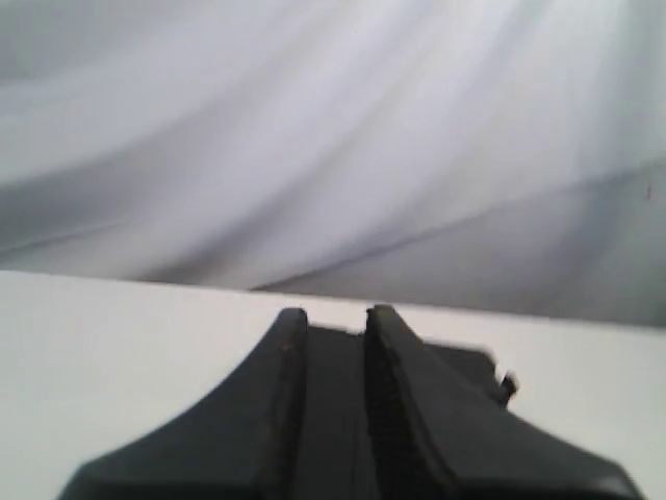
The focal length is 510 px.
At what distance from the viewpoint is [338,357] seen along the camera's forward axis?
0.47m

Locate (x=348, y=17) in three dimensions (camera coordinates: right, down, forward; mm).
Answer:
(28, -345, 849)

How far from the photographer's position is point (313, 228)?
95.8cm

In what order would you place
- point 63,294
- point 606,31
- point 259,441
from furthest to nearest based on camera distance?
point 606,31, point 63,294, point 259,441

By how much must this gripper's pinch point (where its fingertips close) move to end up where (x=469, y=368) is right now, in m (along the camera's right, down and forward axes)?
(0.130, 0.102, 0.369)

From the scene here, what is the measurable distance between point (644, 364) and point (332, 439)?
0.49 m

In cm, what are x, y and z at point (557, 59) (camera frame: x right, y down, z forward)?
(39.2, -28.9, 89.7)

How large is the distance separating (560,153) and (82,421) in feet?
2.84

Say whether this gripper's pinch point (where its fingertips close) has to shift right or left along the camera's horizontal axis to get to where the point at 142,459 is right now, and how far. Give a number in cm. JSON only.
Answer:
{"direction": "left", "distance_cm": 2.3}

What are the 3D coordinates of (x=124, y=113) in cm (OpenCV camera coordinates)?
(-35.3, -19.4, 88.0)

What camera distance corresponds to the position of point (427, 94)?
911 millimetres

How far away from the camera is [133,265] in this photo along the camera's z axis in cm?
95.6

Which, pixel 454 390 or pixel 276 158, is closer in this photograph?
pixel 454 390

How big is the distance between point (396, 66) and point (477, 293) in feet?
1.53

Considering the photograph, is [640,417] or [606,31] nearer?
[640,417]

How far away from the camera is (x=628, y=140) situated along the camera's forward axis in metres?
0.94

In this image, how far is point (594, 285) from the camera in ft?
3.37

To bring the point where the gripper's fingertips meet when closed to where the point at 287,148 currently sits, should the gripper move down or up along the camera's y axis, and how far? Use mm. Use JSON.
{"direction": "up", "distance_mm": 172}

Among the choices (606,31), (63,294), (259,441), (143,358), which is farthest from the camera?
(606,31)

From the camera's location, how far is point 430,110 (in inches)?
36.13

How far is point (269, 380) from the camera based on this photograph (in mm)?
82

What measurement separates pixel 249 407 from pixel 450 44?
89.8 centimetres

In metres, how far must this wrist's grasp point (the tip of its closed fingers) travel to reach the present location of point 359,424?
0.29

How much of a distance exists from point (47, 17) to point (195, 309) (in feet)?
1.88

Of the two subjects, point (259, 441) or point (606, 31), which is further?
point (606, 31)

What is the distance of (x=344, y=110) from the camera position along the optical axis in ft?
2.98

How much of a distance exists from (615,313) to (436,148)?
510 mm
